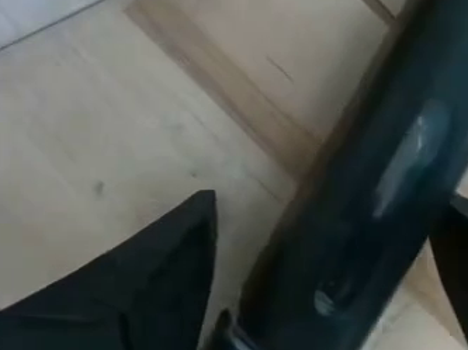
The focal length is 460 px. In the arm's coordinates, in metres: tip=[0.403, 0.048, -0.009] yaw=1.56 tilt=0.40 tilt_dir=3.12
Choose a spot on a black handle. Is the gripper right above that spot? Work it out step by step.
Black handle: at (405, 167)
Where the gripper would land: (334, 214)
Offset right in the image ≈ 0.011 m
Offset up in the image ≈ 0.012 m
Image right, in the arm's axes = (cos(yaw), sin(yaw)) = (cos(1.56), sin(1.56)) = (0.011, 1.000)
Image up, in the arm's axes = (-sin(yaw), cos(yaw)) = (-1.000, 0.011)
Move = offset right * image right + offset up * image up = 0.011 * (0.011, 1.000) + 0.012 * (-1.000, 0.011) = (-0.012, 0.011) m
Target = tip + move = (0.403, 0.048) + (-0.012, 0.011) = (0.391, 0.059) m
Distance to move = sqrt((-0.012)^2 + 0.011^2) = 0.016 m
Lined up (within 0.02 m)? 0.016 < 0.02, so yes
